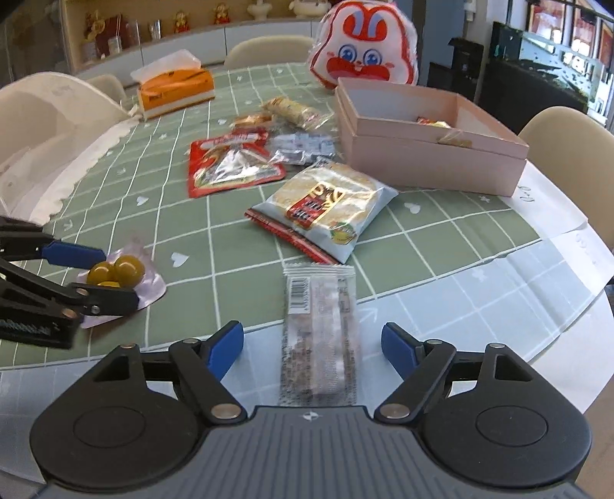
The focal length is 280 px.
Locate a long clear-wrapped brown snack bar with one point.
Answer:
(321, 334)

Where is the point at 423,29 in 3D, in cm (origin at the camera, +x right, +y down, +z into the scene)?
(123.5, -251.7, 219.7)

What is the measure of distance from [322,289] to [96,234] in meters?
0.23

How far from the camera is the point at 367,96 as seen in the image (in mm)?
372

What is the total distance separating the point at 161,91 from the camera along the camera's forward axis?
0.44 metres

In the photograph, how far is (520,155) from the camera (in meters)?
0.23

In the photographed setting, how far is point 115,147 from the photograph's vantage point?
380 mm

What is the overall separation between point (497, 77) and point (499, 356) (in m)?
2.49

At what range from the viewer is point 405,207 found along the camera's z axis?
245mm

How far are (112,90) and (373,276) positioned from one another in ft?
4.69

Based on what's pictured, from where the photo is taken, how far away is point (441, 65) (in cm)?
177.1

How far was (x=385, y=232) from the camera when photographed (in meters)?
0.23

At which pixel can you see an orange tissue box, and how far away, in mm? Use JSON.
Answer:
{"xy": [177, 90], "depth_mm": 454}

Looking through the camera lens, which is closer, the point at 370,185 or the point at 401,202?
the point at 370,185

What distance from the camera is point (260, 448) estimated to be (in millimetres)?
44

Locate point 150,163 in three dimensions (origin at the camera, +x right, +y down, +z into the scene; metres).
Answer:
(-0.212, -0.126, 0.320)

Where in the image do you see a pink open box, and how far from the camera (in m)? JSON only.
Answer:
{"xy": [430, 150], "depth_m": 0.241}

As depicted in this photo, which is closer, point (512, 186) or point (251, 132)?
point (512, 186)

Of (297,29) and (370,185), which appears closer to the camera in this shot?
(370,185)

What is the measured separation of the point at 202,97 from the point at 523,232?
1.970 ft

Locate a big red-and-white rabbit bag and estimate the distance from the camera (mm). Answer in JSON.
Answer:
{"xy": [367, 50], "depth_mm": 428}

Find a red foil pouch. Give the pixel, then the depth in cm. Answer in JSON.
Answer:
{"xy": [230, 165], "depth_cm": 27.8}

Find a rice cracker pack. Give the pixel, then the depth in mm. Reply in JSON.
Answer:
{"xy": [326, 207], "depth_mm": 214}
